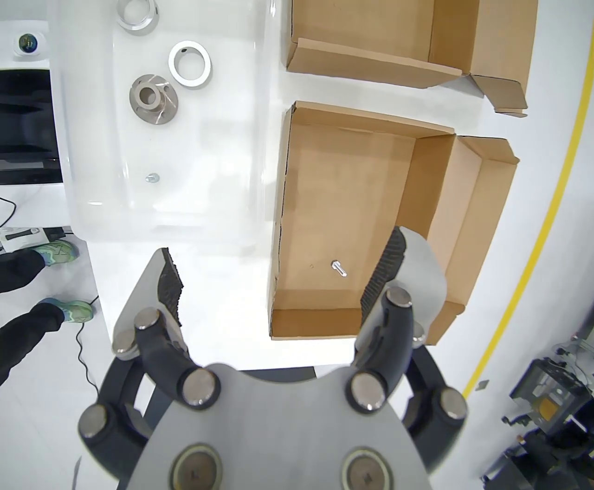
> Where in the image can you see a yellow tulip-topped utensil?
Not in frame.
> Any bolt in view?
Yes.
